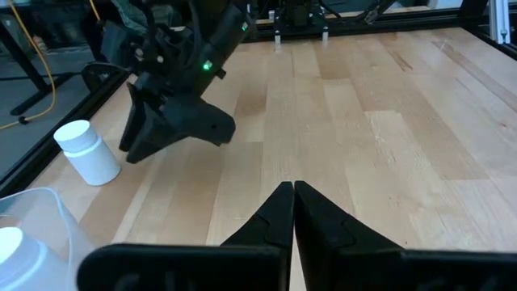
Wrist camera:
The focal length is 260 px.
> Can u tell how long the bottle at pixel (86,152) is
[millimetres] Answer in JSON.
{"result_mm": 76}
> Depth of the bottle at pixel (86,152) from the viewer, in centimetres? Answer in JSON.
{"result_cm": 28.3}
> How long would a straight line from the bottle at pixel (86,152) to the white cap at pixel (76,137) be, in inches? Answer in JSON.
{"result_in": 0.8}
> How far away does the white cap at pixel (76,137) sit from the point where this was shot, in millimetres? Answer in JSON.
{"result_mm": 272}
